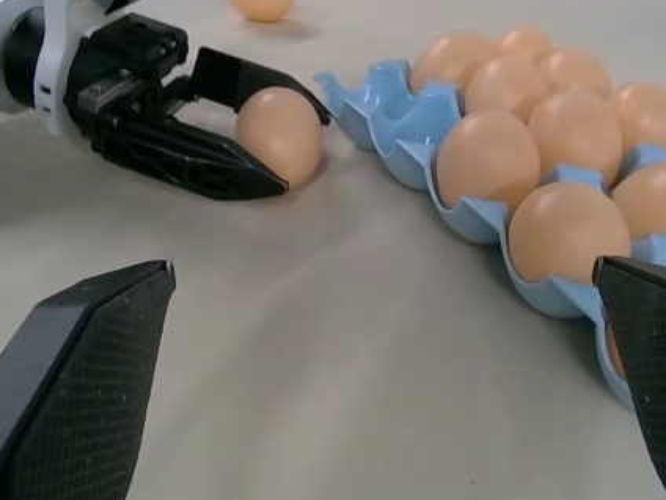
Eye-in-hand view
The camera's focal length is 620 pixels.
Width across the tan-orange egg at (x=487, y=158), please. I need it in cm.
4.0cm wide.
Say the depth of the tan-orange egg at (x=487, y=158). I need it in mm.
Depth: 238mm.
